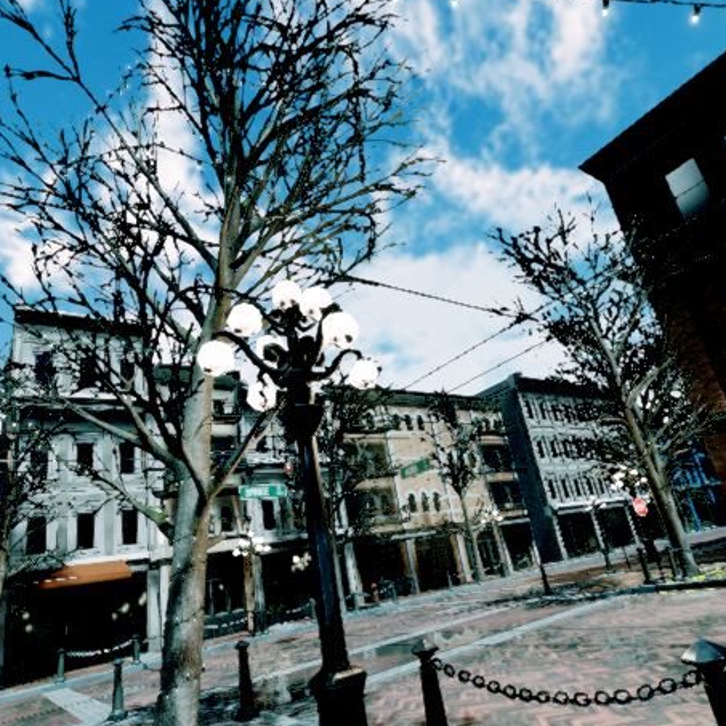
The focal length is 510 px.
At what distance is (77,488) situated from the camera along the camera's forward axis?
66.8 feet

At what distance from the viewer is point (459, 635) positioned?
34.4 feet

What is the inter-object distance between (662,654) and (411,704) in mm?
3176

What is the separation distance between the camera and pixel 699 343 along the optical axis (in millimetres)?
15476

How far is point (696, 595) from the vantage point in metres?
10.1

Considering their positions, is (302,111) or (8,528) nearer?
(302,111)

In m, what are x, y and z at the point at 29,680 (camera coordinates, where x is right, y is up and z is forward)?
(-11.30, -10.83, 16.98)

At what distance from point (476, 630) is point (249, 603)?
14.3 metres

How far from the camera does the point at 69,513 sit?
1993cm

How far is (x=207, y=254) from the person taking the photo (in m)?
6.22

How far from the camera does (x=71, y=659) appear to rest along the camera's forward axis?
19.1m

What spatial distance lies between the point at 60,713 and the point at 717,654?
39.6 ft

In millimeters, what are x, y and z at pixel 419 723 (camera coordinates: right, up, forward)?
(586, -3789, 5139)

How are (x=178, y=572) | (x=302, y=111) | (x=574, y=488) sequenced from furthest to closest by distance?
(x=574, y=488) → (x=302, y=111) → (x=178, y=572)

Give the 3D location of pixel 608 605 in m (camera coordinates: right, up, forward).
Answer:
(5.46, -5.43, 11.03)

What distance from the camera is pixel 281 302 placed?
408 cm

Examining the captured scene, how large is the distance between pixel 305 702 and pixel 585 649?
160 inches

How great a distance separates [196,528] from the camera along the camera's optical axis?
15.4 ft

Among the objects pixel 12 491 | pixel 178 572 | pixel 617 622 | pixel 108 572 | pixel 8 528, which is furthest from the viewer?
pixel 108 572

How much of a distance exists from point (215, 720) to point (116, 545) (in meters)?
16.3

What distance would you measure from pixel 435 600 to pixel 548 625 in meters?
12.7

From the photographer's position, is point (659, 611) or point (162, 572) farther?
point (162, 572)

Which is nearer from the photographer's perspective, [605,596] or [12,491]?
[605,596]
